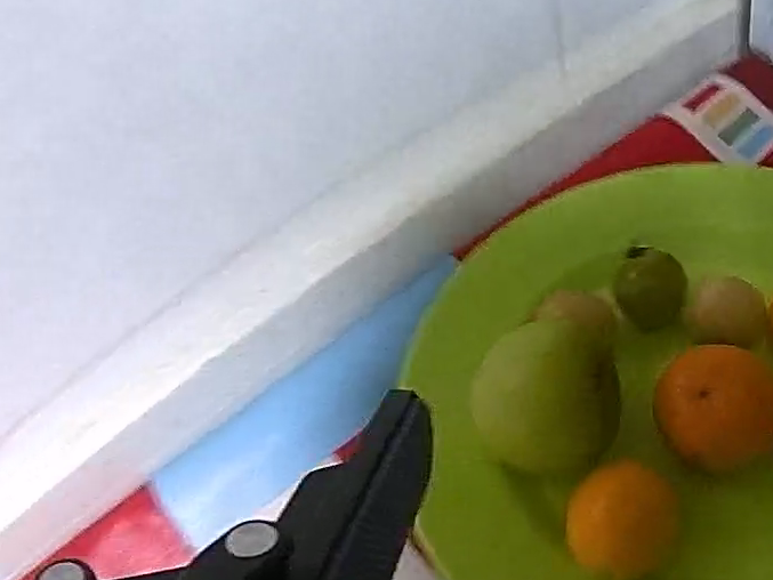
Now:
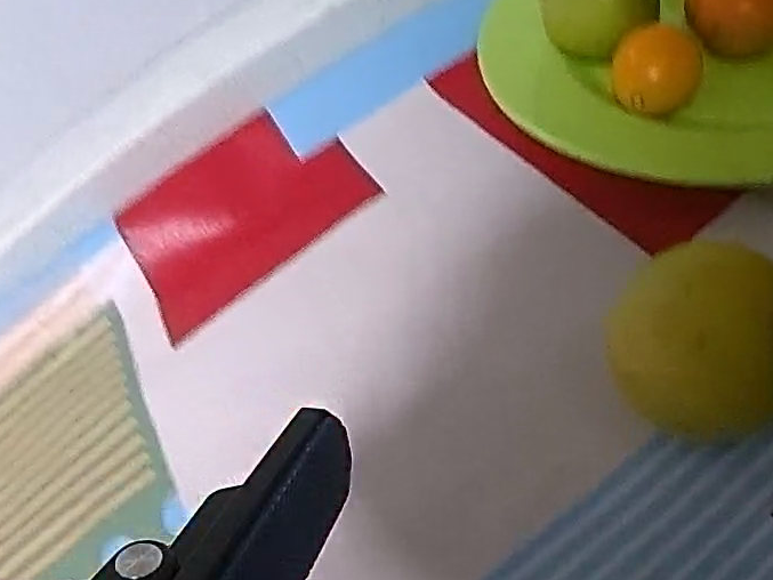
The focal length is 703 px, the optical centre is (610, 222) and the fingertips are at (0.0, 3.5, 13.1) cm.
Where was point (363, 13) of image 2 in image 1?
[250, 358]
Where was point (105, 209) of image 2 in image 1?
out of view
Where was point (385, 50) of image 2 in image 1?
[288, 402]
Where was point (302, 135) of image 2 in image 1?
[194, 512]
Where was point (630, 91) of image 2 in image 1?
[595, 562]
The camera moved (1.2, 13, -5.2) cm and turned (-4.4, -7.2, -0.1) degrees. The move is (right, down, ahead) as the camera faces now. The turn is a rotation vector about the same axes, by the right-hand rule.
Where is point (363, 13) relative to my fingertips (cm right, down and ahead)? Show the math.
In image 1: (250, 358)
Lens distortion: too large to triangulate
Estimated depth ~ 30.5 cm
Right of the camera ~ -11.6 cm
Down from the camera ~ -9.9 cm
Offset = (right, down, depth) - fingertips = (-11.6, -9.9, 30.5) - (0.0, 3.5, 13.1) = (-11.6, -13.4, 17.4) cm
If I closed now, would that point be between the fingertips? no
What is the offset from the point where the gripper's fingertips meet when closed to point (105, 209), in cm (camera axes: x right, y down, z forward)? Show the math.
In image 1: out of view, so can't triangulate
Estimated depth ~ 25.1 cm
Right of the camera ~ -22.2 cm
Down from the camera ~ -0.6 cm
Offset = (right, down, depth) - fingertips = (-22.2, -0.6, 25.1) - (0.0, 3.5, 13.1) = (-22.2, -4.1, 12.0) cm
If I closed now, would that point be between the fingertips? no
